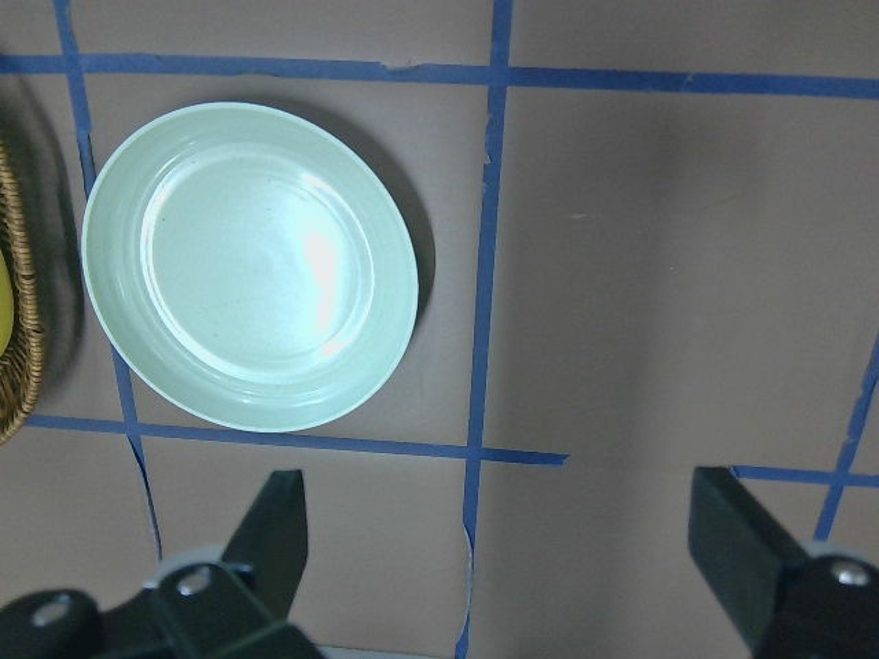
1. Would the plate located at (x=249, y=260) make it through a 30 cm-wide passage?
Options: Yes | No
Yes
